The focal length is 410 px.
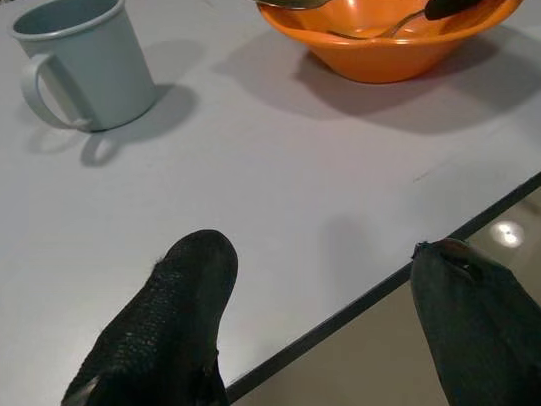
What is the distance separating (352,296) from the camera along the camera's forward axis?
0.199 meters

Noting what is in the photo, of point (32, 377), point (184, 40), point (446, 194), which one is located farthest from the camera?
point (184, 40)

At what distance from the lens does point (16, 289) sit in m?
0.239

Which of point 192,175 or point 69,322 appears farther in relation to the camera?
point 192,175

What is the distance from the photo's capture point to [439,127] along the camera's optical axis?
0.273 metres

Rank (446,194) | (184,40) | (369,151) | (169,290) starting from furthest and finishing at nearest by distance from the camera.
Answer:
(184,40)
(369,151)
(446,194)
(169,290)

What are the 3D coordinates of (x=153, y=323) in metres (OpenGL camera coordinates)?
(-0.018, -0.019, -0.064)

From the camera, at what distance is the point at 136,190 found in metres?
0.280

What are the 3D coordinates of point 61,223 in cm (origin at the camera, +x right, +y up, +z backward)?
(-13.6, -1.4, -27.0)

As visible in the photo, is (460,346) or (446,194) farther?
(446,194)

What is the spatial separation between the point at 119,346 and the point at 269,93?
11.71 inches

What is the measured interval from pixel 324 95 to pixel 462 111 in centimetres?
10.2

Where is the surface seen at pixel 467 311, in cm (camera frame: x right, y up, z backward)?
(3.5, -1.9, -7.1)

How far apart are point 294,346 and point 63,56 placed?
0.246 metres

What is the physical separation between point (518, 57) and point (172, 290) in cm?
34.3

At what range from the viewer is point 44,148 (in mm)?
334

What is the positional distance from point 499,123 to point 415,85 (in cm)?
7.0

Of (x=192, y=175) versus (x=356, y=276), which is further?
(x=192, y=175)

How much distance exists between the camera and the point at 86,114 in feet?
1.060

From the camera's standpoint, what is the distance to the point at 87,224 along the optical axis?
266mm

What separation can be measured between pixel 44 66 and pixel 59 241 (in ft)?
0.401

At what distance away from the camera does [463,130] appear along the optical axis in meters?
0.267

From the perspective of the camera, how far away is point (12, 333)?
21.9 centimetres
